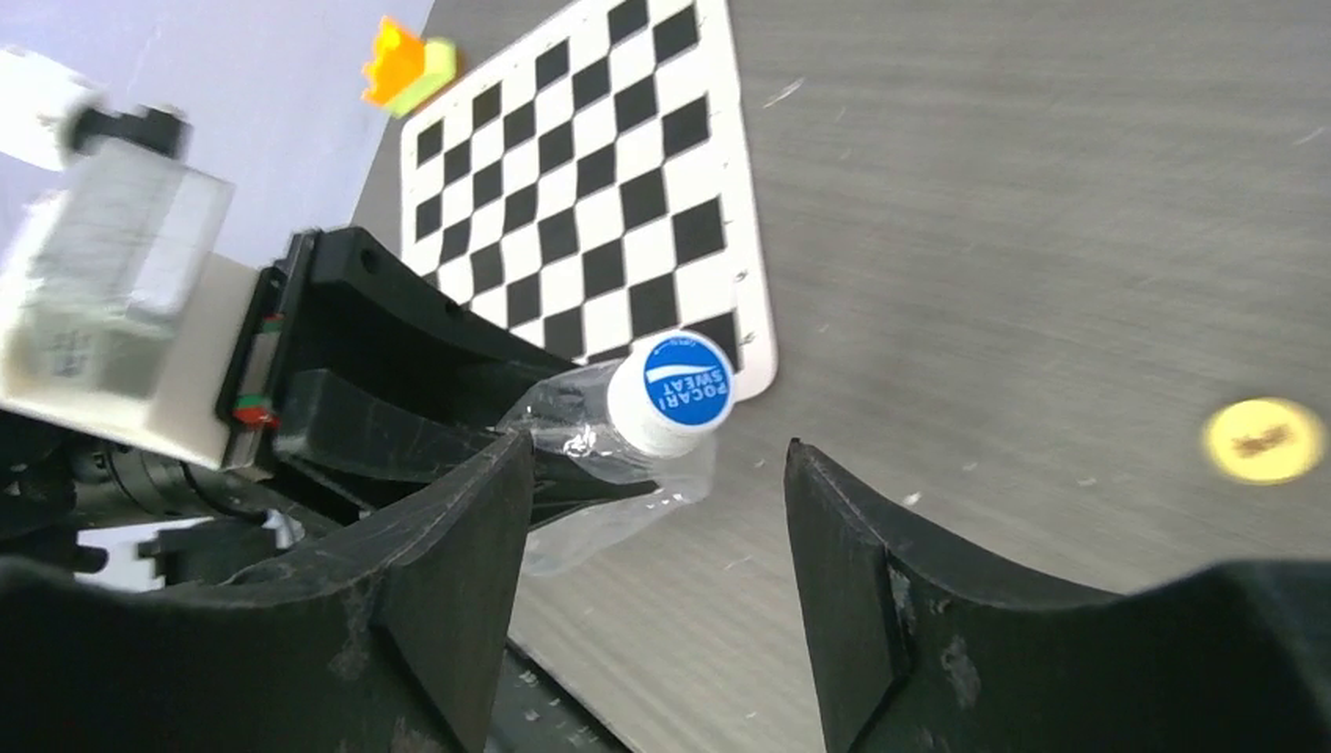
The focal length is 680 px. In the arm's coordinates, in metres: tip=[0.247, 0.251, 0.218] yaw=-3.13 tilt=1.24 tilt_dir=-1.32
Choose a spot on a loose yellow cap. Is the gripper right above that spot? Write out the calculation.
Loose yellow cap: pixel (1264, 440)
Spot straight below the gripper: (918, 517)
Gap right in the picture: about 0.126 m
Gap up in the picture: about 0.020 m
Picture right, in the arm's axes = (cos(yaw), sin(yaw)) = (cos(-3.13), sin(-3.13)) = (-1.000, -0.012)
Picture up, in the arm's axes = (-sin(yaw), cos(yaw)) = (0.012, -1.000)
Move = gap right * picture right + gap up * picture up = 0.126 * (-1.000, -0.012) + 0.020 * (0.012, -1.000) = (-0.126, -0.022) m
New position = tip + move = (0.247, 0.251) + (-0.126, -0.022) = (0.121, 0.229) m
Distance to move = sqrt((-0.126)^2 + (-0.022)^2) = 0.128 m
Lined up (within 0.02 m)? 0.128 >= 0.02, so no
